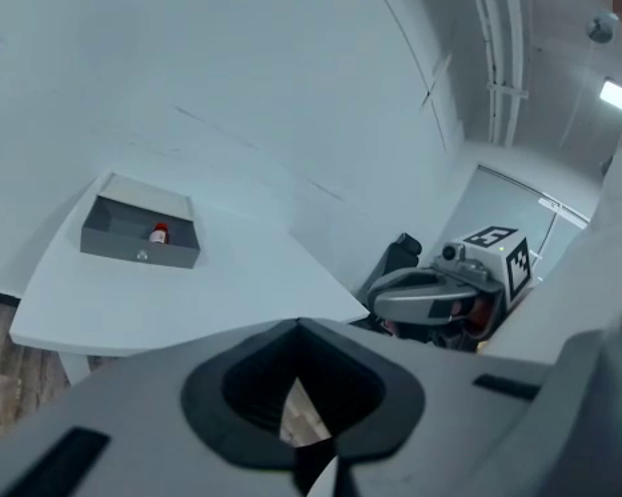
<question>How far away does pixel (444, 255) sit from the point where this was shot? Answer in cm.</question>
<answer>21.1 cm.</answer>
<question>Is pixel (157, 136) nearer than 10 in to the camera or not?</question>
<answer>No.</answer>
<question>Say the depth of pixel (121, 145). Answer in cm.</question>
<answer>39.0 cm.</answer>
